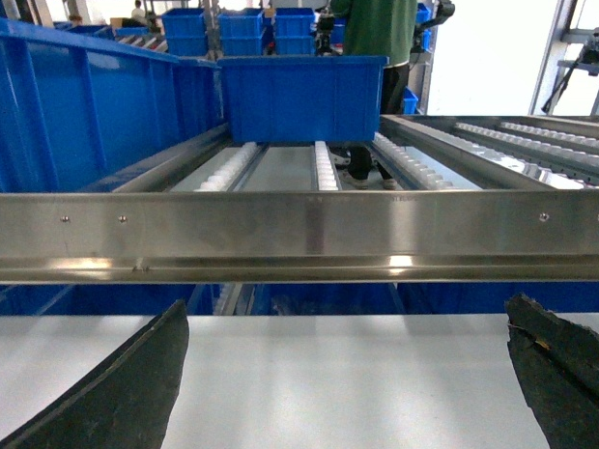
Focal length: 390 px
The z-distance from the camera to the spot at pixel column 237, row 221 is 37cm.
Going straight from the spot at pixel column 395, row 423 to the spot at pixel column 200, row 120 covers 73cm.
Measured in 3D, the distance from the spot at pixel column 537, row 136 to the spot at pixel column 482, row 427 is 94cm.
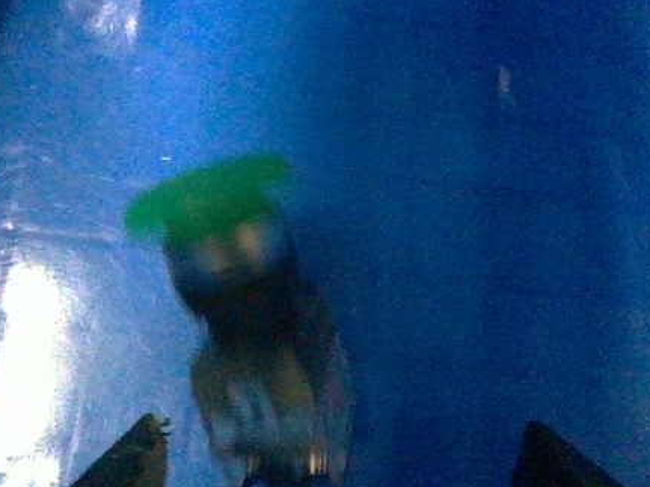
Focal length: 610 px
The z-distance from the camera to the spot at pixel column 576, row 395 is 20cm.
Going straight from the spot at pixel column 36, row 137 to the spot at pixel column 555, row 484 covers 19cm.
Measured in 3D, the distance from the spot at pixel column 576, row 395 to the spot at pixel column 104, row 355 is 16cm.
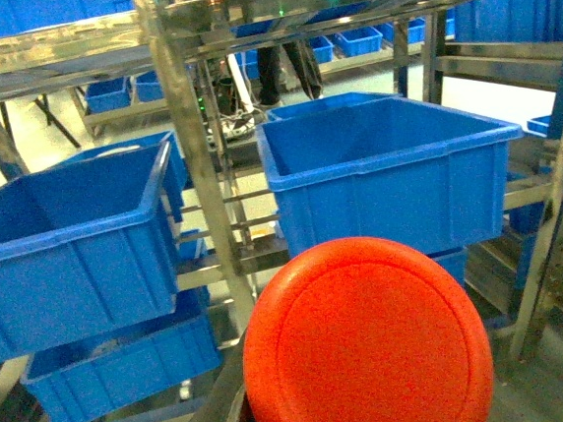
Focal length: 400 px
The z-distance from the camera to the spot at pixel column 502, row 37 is 115cm.
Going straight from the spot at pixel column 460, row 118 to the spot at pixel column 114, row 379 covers 93cm.
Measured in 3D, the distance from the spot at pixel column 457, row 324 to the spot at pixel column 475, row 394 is 1cm.
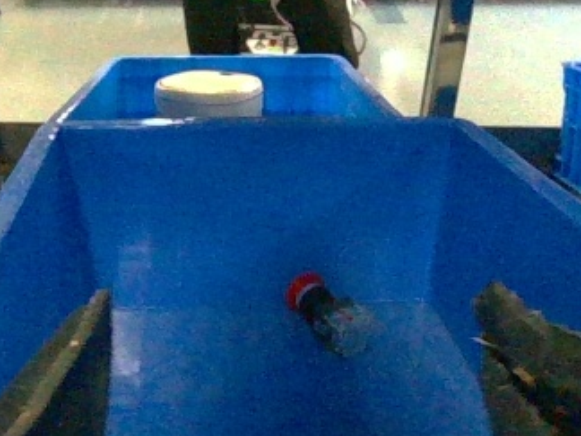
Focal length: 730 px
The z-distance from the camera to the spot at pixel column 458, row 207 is 60cm.
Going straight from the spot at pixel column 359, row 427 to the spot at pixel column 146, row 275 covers 22cm.
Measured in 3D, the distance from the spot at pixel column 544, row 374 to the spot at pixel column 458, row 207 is 52cm.
